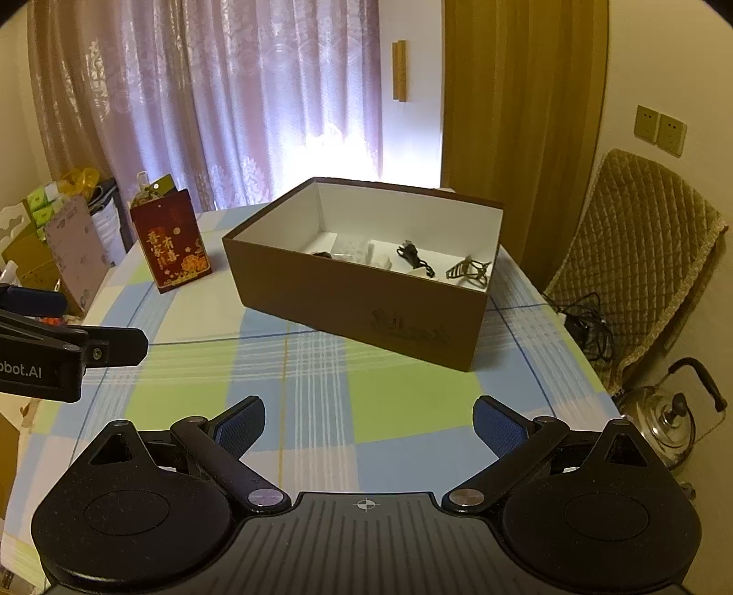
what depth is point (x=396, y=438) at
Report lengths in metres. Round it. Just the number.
0.33
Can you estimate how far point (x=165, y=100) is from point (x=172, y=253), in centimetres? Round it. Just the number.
120
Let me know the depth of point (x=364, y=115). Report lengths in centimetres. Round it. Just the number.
137
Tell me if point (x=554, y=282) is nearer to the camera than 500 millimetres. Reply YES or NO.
NO
